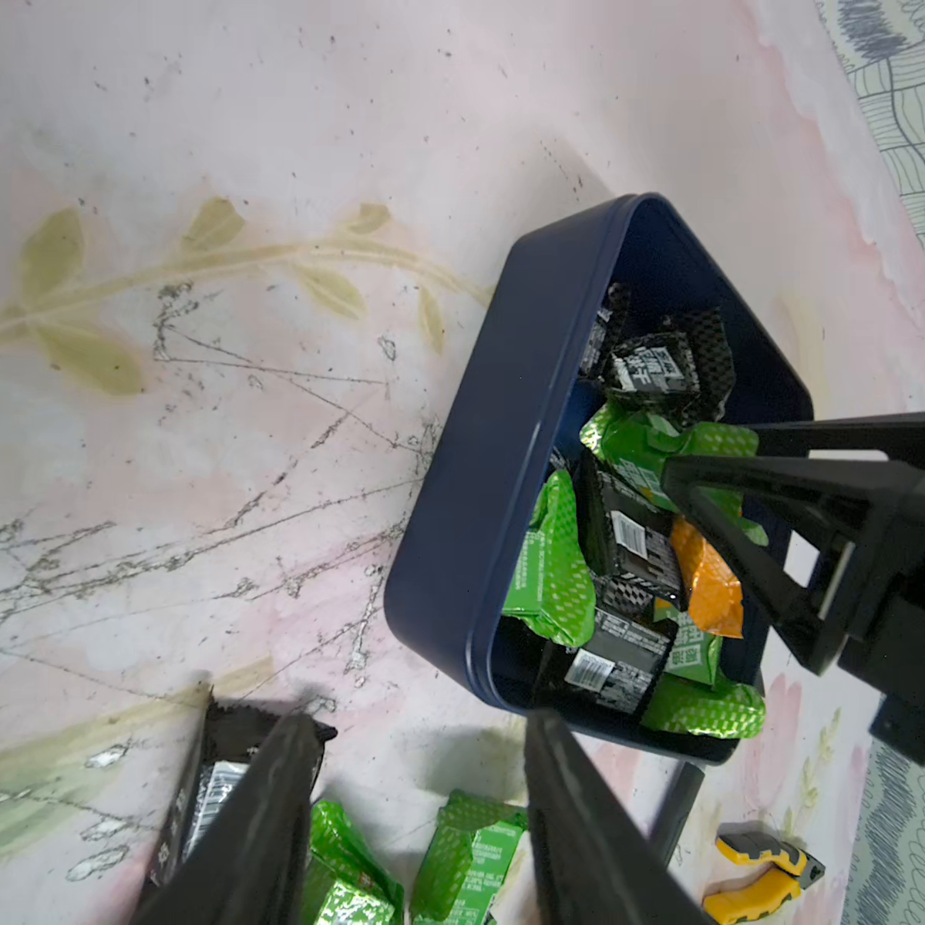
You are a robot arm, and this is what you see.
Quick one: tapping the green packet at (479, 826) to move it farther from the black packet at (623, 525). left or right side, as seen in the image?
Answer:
right
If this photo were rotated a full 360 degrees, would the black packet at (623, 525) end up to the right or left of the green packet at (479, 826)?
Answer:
right
